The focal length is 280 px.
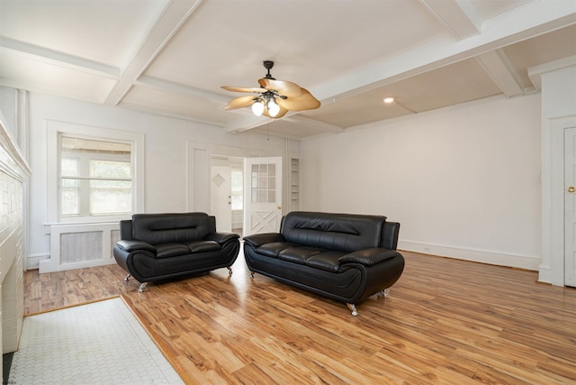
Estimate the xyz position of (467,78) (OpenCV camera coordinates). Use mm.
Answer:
(2447, -1545, 3838)

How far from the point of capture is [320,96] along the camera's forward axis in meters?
4.07

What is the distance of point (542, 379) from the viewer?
1789 mm

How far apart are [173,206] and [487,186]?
559 centimetres

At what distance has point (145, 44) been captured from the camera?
277 cm

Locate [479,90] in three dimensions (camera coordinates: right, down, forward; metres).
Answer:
(2.90, -1.54, 4.27)

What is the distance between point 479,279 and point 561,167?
173 centimetres

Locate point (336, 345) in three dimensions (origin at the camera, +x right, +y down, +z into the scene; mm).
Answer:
(371, 1180, 2172)

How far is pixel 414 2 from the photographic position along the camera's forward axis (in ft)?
7.63

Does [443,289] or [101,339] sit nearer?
[101,339]

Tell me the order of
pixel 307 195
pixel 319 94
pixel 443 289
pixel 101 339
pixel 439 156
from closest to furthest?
pixel 101 339 < pixel 443 289 < pixel 319 94 < pixel 439 156 < pixel 307 195

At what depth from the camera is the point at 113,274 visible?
4102 mm

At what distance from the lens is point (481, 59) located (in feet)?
10.3

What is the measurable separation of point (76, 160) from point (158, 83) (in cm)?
211

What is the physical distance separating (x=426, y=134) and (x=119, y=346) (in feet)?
18.2

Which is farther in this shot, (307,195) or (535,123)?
(307,195)

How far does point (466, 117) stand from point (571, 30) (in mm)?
2137

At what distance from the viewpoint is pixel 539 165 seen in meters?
4.15

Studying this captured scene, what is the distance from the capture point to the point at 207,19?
252 centimetres

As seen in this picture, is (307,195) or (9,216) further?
(307,195)

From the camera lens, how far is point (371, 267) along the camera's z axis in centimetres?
267

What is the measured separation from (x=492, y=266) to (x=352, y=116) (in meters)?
3.53

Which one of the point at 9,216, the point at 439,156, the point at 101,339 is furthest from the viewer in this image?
the point at 439,156
